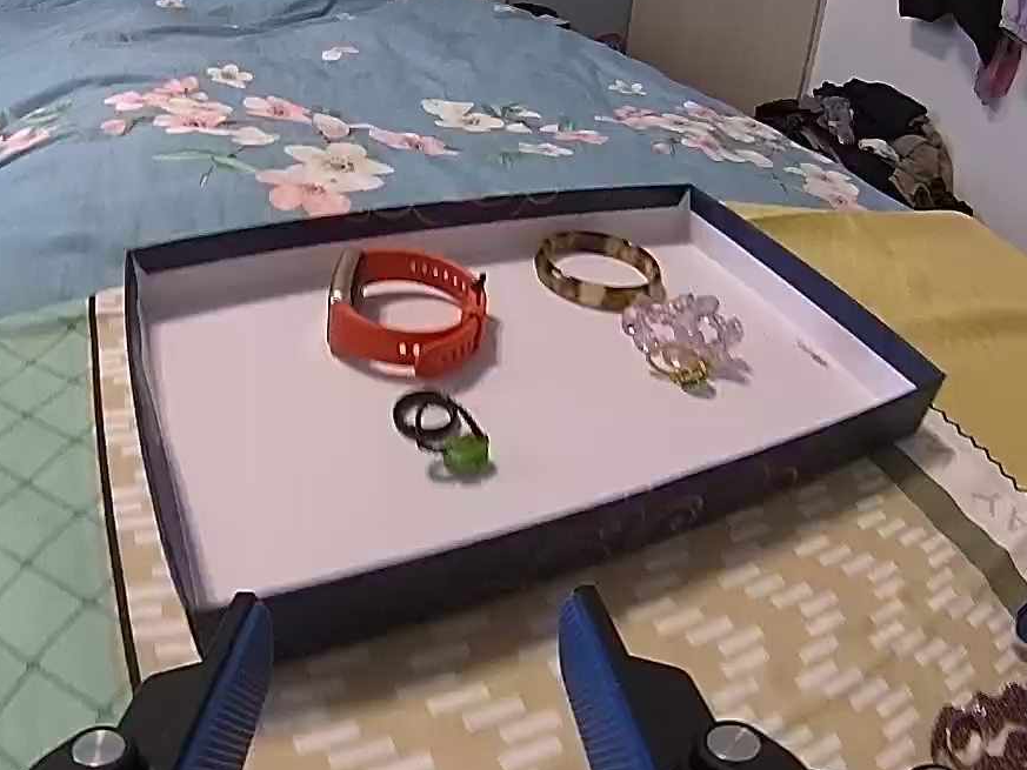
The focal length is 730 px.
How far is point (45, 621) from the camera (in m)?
0.18
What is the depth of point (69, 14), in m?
1.31
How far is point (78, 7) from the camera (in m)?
1.36
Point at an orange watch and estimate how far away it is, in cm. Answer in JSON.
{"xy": [428, 352], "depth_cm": 26.0}
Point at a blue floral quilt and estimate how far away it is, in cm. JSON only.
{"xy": [82, 113], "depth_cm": 64.1}
